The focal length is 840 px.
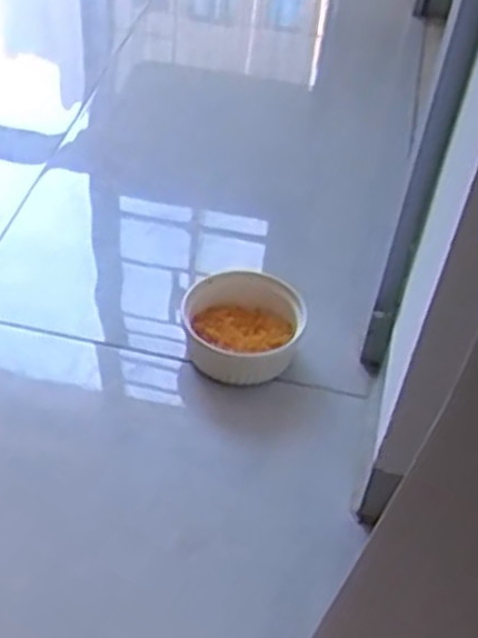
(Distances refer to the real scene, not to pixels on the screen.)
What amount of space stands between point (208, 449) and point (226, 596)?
0.140 m

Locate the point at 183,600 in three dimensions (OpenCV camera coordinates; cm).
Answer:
(-4.5, 23.1, 67.4)

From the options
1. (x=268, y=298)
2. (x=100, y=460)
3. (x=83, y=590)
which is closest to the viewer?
(x=83, y=590)

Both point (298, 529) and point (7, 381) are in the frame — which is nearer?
point (298, 529)

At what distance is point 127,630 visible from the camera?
65.9 cm

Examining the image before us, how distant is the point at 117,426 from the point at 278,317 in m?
0.190

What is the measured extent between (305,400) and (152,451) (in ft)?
0.504

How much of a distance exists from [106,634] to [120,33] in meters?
1.562

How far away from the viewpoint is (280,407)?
0.795 meters

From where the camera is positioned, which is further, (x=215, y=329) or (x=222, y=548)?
(x=215, y=329)

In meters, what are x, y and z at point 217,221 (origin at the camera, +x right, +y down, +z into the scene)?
(-0.066, -0.282, 2.506)

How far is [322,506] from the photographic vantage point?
723mm

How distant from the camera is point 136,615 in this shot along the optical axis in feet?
2.192

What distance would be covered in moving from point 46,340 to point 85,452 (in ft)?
0.442

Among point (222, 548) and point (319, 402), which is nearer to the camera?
point (222, 548)

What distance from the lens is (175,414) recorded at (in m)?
0.795

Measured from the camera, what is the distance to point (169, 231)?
2381 mm

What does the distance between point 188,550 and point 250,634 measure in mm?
88

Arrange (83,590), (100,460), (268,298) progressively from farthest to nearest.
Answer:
1. (268,298)
2. (100,460)
3. (83,590)

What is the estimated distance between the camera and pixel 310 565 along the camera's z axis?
2.256ft

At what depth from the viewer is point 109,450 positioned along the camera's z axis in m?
0.766

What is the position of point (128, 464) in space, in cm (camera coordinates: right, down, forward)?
(-10.1, 13.3, 75.5)

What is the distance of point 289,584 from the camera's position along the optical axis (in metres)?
0.679
